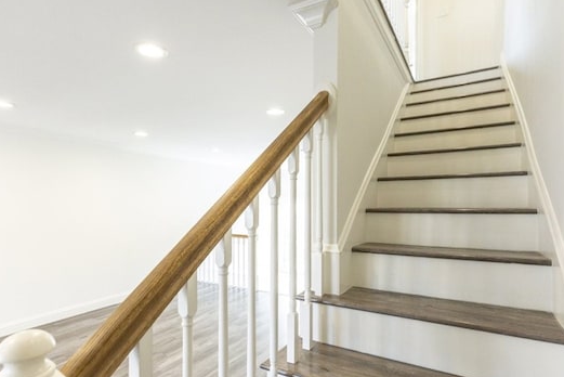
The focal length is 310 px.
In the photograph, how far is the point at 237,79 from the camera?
212 centimetres

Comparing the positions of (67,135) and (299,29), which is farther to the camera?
(67,135)

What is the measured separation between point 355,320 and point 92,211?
4127 mm

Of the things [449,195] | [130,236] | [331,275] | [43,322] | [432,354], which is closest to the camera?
[432,354]

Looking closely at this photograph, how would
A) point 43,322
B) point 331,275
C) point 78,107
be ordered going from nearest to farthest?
point 331,275, point 78,107, point 43,322

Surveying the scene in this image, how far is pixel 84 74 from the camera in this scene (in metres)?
2.00

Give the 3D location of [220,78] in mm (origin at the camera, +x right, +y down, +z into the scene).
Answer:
(-405, -716, 2090)

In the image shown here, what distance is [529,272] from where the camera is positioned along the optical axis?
115 centimetres

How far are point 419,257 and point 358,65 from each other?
1.01 metres

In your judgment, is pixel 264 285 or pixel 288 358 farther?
pixel 264 285

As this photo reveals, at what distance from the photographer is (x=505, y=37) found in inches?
107

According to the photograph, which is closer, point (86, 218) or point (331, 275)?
point (331, 275)

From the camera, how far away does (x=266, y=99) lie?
255 centimetres

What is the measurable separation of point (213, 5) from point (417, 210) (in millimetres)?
1325

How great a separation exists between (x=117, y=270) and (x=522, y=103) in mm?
4926

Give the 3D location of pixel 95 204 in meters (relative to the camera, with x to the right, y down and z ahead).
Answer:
(-2.52, 0.22, 4.23)

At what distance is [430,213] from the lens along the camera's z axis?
1.55 m

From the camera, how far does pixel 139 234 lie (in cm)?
483

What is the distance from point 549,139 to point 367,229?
854 millimetres

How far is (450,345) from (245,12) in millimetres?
1527

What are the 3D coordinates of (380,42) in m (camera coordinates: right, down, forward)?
(0.64, -0.94, 2.06)

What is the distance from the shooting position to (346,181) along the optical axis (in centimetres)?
148

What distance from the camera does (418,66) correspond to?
4203 mm
